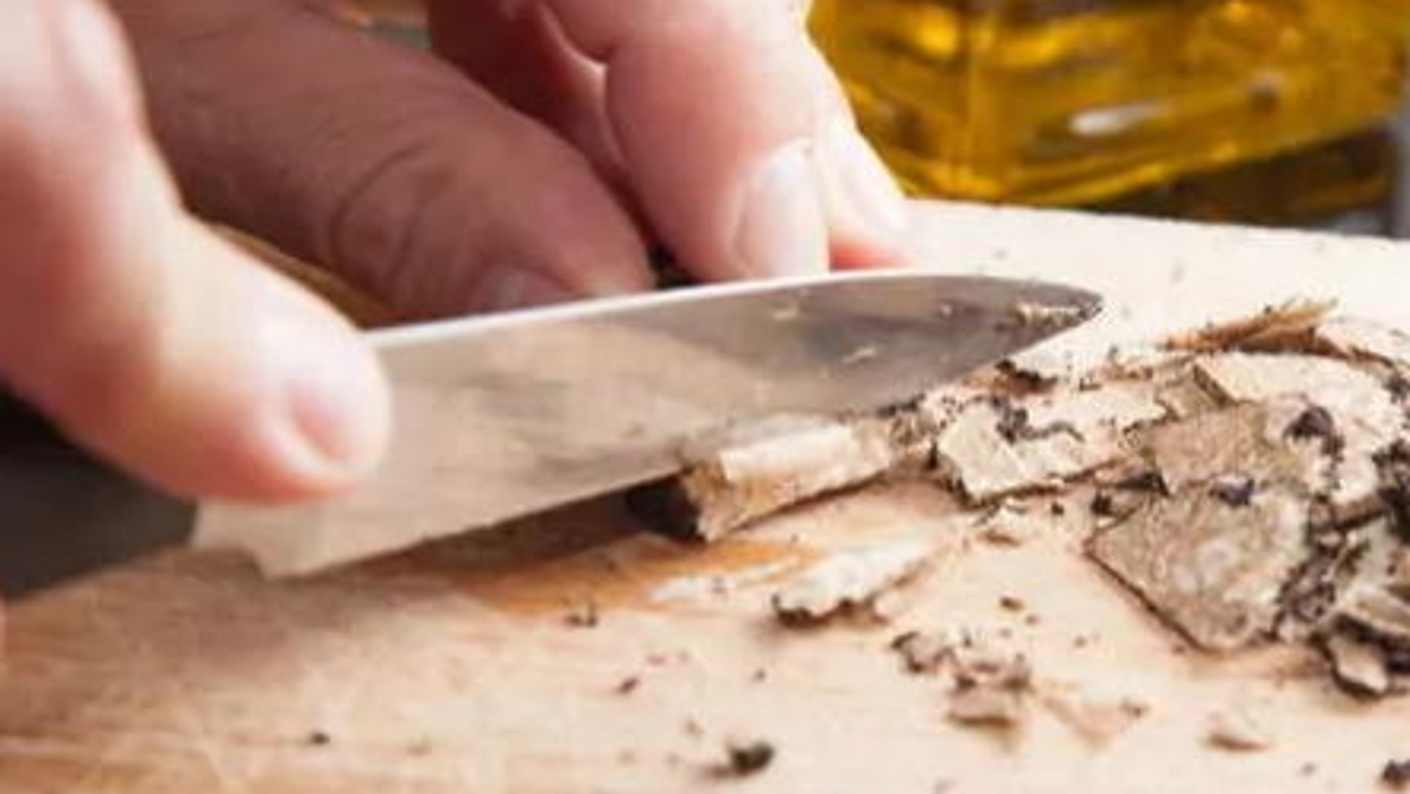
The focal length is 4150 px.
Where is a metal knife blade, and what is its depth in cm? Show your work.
Pixel: (630, 398)
Edges: (198, 519), (1094, 296)
Apparent size = √((1094 − 198)² + (519 − 296)²) = 923 px
True size ≈ 8.4 cm
Depth = focal length × true size ÷ apparent size = 4150 × 8.4 ÷ 923 = 37.8 cm
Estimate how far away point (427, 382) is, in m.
0.358
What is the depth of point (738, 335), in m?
0.380
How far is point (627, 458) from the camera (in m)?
0.381
